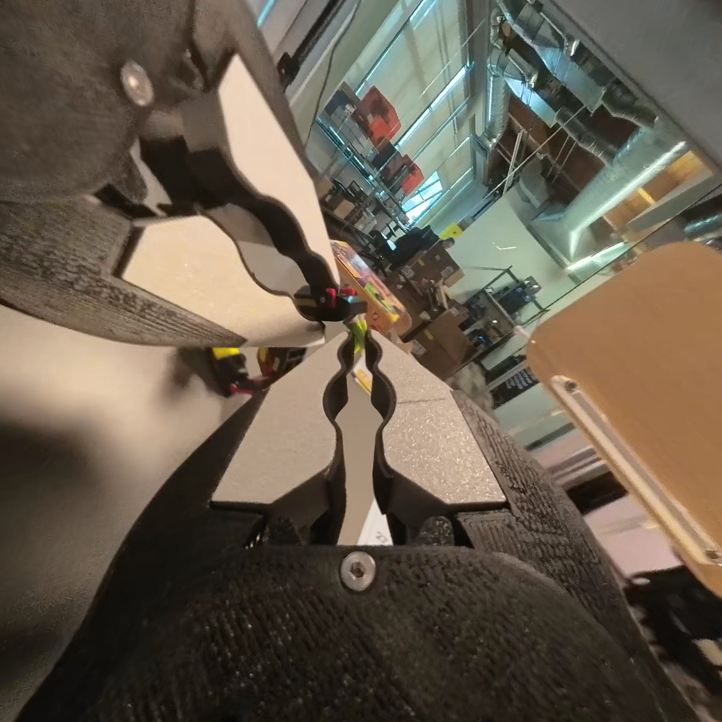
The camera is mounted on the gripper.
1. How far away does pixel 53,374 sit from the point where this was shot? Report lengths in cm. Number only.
12.9
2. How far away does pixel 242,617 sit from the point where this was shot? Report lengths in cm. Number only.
4.5
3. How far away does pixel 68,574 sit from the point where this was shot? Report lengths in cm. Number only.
9.9
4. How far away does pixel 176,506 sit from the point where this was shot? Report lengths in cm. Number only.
6.4
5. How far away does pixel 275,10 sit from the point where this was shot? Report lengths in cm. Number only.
244.5
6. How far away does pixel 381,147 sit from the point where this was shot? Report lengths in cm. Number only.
369.2
